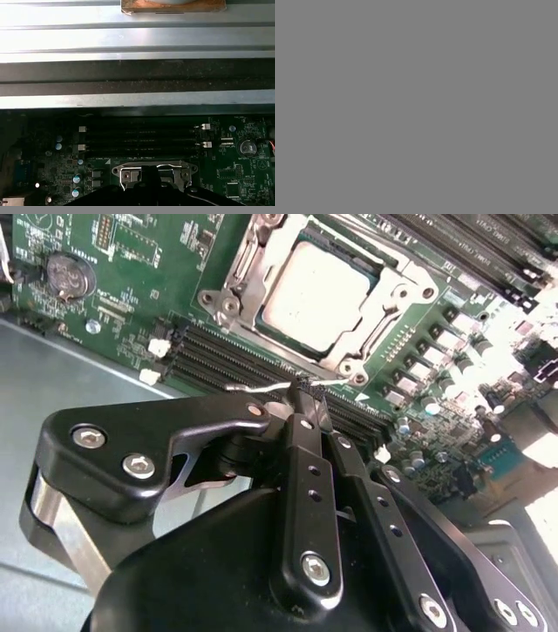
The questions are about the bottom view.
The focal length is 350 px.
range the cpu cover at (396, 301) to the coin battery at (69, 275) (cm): 16.1
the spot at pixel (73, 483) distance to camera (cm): 6.8
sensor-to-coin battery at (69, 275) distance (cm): 17.0
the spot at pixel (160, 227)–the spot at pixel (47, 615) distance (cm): 16.2
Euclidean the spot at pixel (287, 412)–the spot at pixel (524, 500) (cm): 16.4
